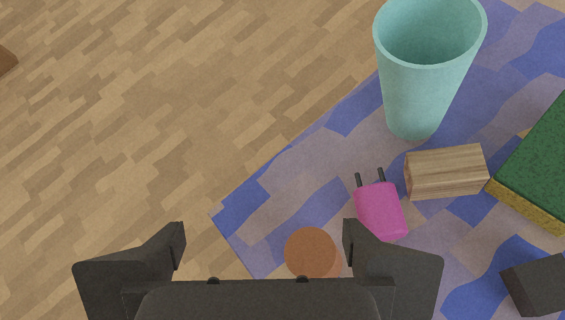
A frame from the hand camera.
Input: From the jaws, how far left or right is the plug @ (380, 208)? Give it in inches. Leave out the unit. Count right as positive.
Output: 3.3
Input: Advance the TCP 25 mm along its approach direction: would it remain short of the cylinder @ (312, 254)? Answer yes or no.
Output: yes
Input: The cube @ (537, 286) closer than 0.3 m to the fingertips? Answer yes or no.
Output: yes
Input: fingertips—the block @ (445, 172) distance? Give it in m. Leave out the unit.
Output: 0.148
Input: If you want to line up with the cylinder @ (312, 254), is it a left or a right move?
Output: right
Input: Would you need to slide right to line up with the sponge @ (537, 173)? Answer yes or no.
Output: yes
